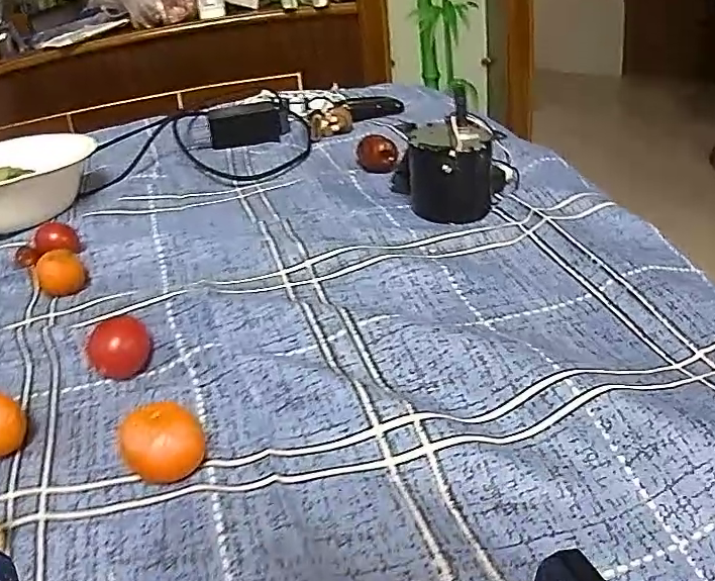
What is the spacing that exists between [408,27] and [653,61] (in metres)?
3.847

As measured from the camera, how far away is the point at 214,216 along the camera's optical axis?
44.1cm

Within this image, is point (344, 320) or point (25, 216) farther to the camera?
point (25, 216)

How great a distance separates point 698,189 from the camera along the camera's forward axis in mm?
2479

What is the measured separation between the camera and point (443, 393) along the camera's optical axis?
261mm

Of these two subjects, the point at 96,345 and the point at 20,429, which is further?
the point at 96,345

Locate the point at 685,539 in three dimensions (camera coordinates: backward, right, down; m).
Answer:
(-0.190, 0.122, 0.084)

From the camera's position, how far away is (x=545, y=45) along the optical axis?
403.8 centimetres

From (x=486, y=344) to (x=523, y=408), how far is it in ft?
0.140

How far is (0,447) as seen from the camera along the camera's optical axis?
0.759 ft

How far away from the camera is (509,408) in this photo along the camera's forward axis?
0.250 meters

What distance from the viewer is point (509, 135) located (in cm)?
51.5

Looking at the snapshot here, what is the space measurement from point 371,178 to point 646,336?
264 millimetres

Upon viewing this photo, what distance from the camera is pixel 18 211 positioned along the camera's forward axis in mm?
427

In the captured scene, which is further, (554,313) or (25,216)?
(25,216)

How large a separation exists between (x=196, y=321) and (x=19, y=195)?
0.214 meters

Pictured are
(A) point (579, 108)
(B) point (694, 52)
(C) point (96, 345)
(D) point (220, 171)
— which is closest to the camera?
(C) point (96, 345)

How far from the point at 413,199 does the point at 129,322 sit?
222mm

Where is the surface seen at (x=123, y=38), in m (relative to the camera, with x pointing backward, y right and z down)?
(-0.914, -0.368, -0.427)

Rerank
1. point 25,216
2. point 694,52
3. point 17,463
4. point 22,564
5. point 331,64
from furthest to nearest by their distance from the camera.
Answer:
point 694,52
point 331,64
point 25,216
point 17,463
point 22,564

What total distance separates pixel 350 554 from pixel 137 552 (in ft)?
0.253

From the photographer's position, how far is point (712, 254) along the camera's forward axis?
78.99 inches

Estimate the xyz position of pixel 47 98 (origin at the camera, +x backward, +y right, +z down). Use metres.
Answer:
(-0.946, -0.521, -0.350)
